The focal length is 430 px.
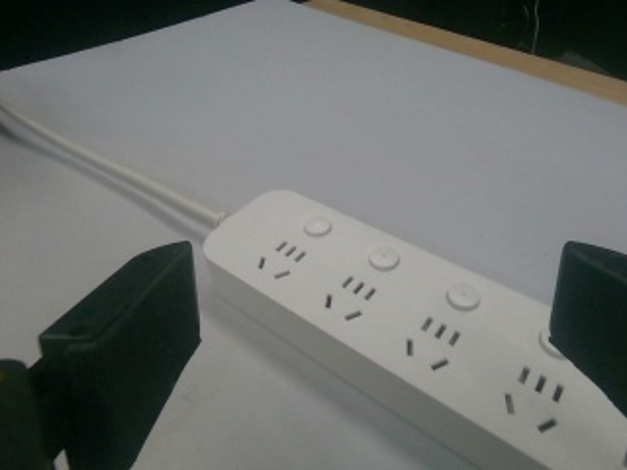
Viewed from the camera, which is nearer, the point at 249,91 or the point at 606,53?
the point at 249,91

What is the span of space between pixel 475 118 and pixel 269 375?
0.288 meters

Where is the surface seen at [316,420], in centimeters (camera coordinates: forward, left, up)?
(18.8, -0.1, -8.2)

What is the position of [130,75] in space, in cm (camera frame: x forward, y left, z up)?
(47.1, 20.1, 17.5)

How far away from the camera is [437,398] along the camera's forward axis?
159 millimetres

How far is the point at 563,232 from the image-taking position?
26.4 centimetres

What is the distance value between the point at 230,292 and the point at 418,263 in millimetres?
98

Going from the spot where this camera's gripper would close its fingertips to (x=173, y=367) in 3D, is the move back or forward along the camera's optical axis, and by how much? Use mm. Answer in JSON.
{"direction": "back", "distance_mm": 31}

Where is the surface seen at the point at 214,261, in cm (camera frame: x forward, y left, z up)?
(21.8, 5.0, -1.3)

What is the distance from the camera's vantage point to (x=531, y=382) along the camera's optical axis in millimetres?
160

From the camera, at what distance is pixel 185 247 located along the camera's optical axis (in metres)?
0.087

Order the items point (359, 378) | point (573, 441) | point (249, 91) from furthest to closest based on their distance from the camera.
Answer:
point (249, 91)
point (359, 378)
point (573, 441)

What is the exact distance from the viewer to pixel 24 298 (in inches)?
9.73

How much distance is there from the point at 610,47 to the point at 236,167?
1.950 m

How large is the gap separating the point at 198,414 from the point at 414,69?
1.300 feet

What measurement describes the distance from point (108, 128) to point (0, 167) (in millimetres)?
88

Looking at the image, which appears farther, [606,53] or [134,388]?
[606,53]

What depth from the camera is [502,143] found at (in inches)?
13.36

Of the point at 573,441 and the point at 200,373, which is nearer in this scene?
the point at 573,441

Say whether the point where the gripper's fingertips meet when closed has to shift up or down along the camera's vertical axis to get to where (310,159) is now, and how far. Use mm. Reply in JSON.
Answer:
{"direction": "up", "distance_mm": 66}

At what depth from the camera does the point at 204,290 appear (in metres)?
0.245

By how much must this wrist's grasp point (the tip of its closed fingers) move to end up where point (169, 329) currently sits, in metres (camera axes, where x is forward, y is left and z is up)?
(-0.033, 0.039, -0.011)

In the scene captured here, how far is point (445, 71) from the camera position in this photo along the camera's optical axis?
17.30 inches

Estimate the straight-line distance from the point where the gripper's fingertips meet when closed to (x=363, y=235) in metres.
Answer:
0.114

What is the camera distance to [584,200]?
0.932 ft

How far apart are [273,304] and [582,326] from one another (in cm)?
13.8

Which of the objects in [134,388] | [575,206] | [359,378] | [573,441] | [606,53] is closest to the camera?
[134,388]
